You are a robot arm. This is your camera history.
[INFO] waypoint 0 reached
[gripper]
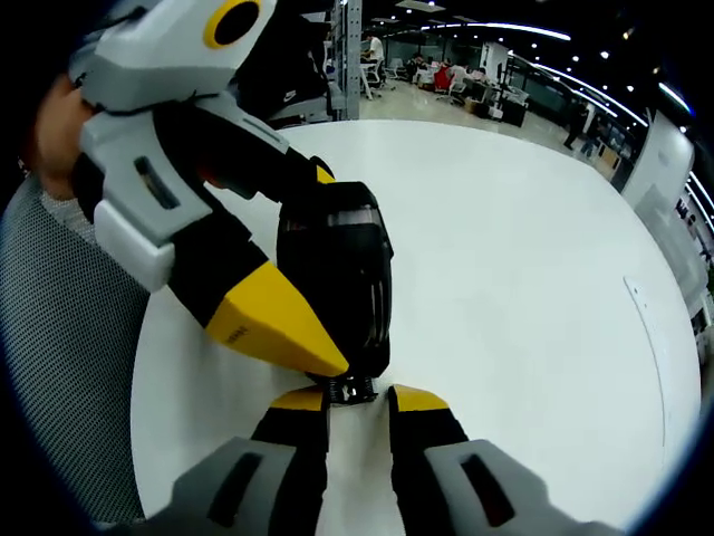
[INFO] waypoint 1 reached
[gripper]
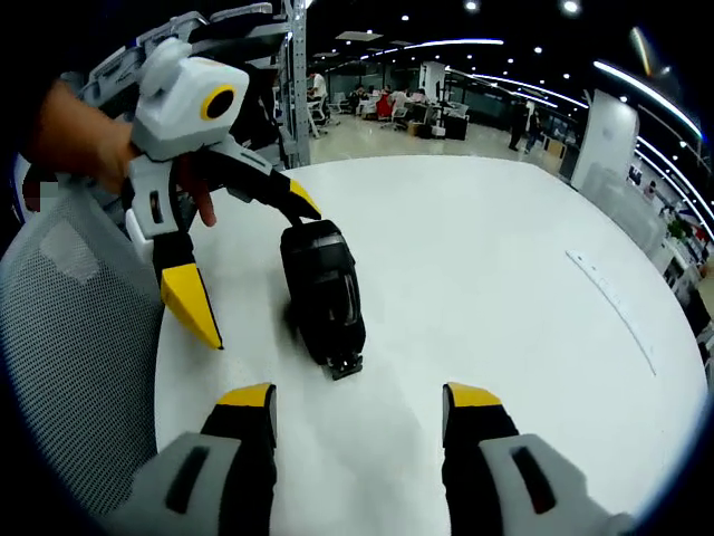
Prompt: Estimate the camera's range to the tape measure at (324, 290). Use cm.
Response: about 14.1 cm

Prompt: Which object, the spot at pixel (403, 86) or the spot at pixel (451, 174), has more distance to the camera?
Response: the spot at pixel (403, 86)

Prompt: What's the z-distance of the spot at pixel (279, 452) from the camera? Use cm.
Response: about 12.2 cm

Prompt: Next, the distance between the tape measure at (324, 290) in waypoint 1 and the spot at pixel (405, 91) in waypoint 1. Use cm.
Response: about 614.5 cm

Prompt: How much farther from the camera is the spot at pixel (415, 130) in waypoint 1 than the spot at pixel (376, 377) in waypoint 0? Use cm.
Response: 369.8 cm

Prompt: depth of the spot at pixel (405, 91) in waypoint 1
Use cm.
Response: about 427.5 cm

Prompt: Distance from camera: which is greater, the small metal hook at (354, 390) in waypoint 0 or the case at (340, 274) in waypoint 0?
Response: the small metal hook

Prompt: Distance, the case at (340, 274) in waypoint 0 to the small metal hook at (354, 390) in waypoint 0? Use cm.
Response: about 6.8 cm

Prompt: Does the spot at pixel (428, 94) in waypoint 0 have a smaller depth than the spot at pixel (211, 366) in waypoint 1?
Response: no

